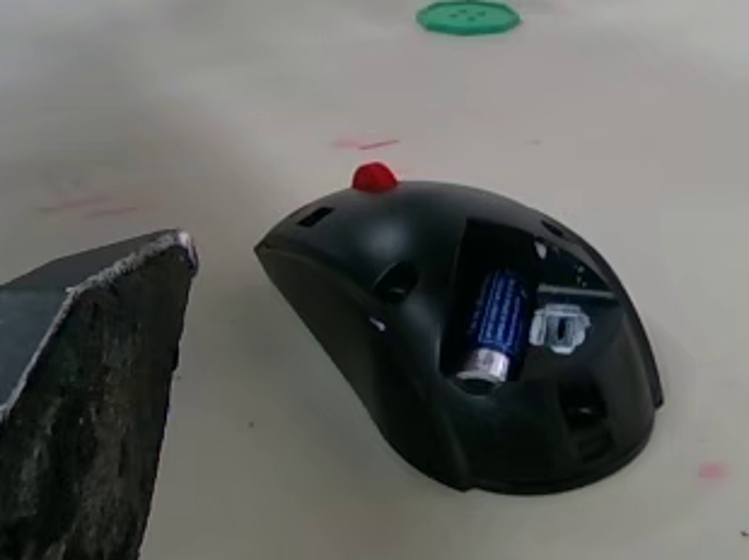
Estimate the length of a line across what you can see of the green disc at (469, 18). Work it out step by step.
True size ≈ 4.6 cm
Edges: (419, 18), (518, 18)
Size in pixels = 518 - 419 = 99 px
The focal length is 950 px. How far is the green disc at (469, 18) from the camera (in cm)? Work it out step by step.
Distance = focal length · true size / size in pixels = 950 · 4.6 / 99 = 44.1 cm
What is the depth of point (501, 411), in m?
0.178
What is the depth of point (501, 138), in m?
0.329
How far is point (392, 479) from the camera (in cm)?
18.2
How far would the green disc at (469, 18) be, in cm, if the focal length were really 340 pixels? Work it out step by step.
Distance = focal length · true size / size in pixels = 340 · 4.6 / 99 = 15.8 cm
